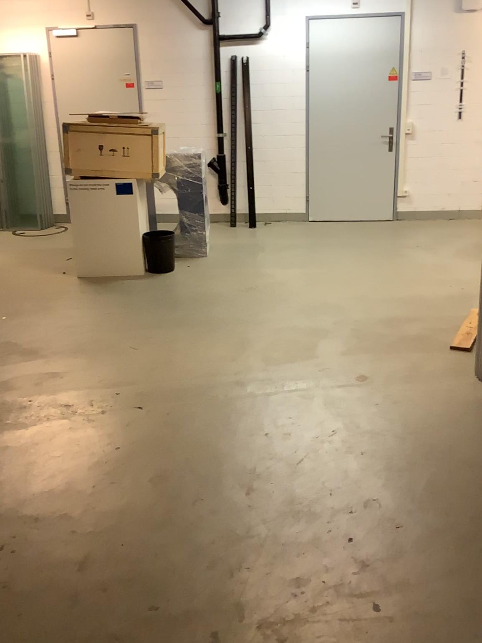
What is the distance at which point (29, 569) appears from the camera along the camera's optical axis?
2446 millimetres

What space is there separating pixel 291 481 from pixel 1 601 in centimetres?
120

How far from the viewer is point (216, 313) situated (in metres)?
4.97

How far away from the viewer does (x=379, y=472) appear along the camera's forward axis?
2.90 meters

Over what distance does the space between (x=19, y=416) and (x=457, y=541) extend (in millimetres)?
2248

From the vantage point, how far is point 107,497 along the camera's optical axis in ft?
9.29

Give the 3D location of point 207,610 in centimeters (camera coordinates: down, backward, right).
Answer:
(94, -222, -11)

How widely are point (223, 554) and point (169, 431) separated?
0.97 metres

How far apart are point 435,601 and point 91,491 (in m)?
1.45

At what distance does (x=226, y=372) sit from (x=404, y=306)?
5.41 feet

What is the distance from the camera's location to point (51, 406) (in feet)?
11.9

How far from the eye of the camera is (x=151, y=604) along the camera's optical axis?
226 cm

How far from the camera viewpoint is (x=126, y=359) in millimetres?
4199

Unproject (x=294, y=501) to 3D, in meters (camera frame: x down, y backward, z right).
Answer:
(0.73, -2.75, 0.22)

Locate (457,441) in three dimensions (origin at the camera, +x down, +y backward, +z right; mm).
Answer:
(558, -3105, 1012)

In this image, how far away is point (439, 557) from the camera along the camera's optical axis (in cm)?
238

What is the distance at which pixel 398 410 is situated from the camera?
343 centimetres

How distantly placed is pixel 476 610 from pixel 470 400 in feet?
4.91
